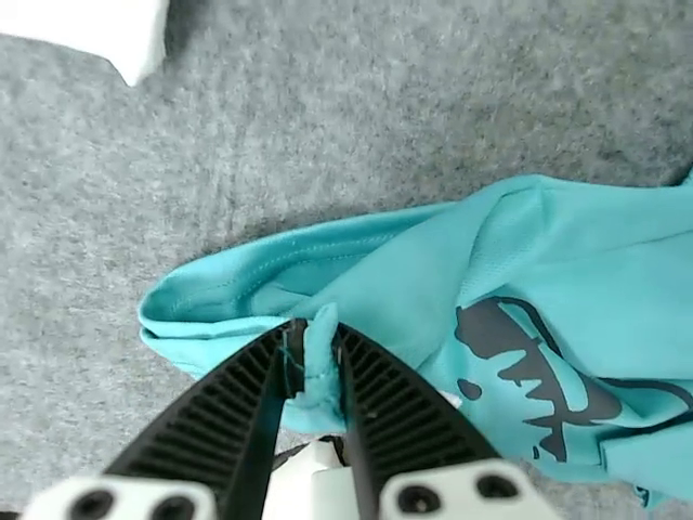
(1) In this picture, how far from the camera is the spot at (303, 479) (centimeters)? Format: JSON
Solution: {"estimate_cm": 21.0}
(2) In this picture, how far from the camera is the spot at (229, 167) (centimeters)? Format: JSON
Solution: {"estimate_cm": 17.5}
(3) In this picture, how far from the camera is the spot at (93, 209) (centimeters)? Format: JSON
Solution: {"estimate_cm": 18.4}
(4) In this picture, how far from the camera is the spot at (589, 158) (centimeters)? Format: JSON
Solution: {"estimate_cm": 17.2}
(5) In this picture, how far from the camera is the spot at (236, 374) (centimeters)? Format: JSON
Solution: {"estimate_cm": 10.9}
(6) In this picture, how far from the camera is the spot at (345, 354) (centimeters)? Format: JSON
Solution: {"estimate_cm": 11.5}
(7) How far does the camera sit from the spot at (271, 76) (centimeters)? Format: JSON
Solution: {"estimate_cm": 16.2}
